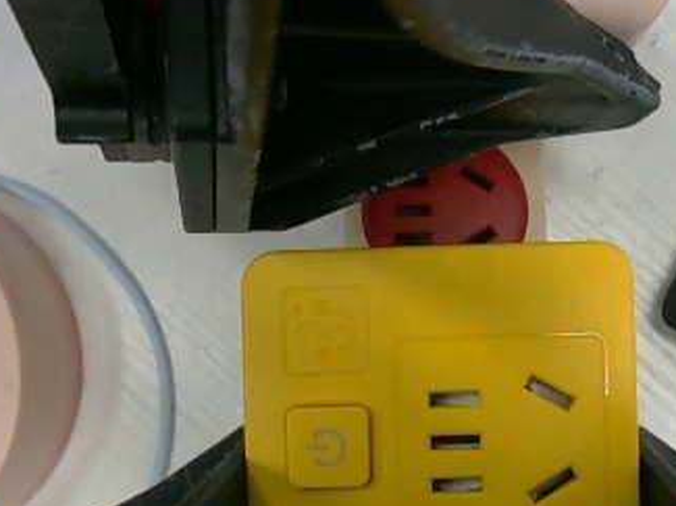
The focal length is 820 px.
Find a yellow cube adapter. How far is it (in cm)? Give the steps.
Pixel: (444, 436)
Endpoints: (246, 449), (637, 437)
Size in the image = sqrt((637 - 246)**2 + (449 - 437)**2) = 391 px
Real size ~ 5.7 cm
Distance from the camera = focal length * real size / size in the image = 820 * 5.7 / 391 = 12.0 cm
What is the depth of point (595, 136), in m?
0.21
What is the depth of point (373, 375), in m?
0.12
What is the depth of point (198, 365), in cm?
21.9
